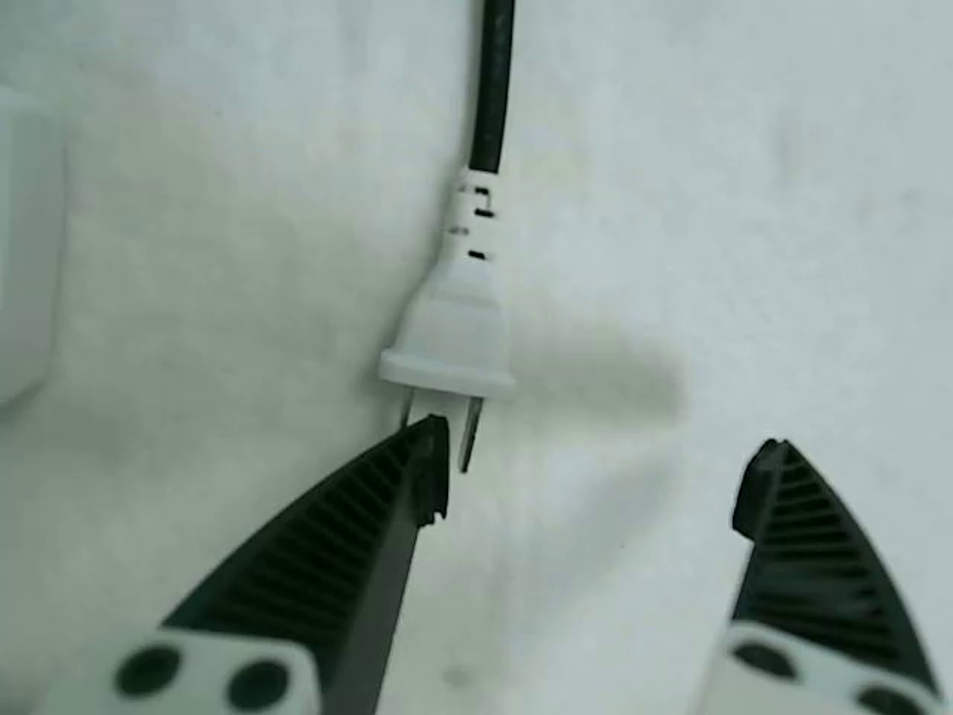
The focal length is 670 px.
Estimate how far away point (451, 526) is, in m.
0.14
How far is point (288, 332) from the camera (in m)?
0.12
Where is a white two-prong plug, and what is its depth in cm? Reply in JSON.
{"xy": [447, 329], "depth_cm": 11.4}
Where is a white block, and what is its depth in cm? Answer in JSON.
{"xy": [23, 253], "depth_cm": 10.7}
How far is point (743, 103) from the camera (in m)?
0.12
